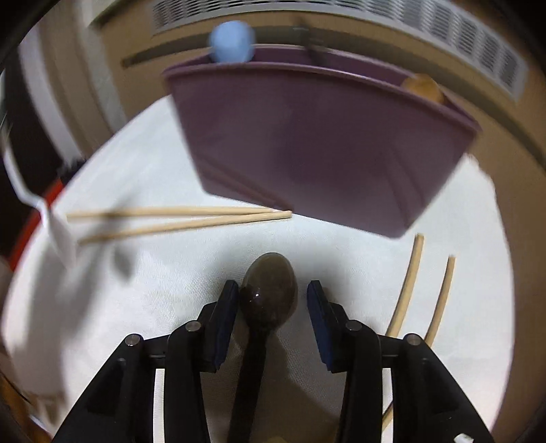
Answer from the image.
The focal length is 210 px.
Locate a dark spoon and estimate the distance from the camera (mm). column 269, row 289, 112 mm
What's the distance to the holder at column 307, row 143 from the camera position, in mm? 107 mm
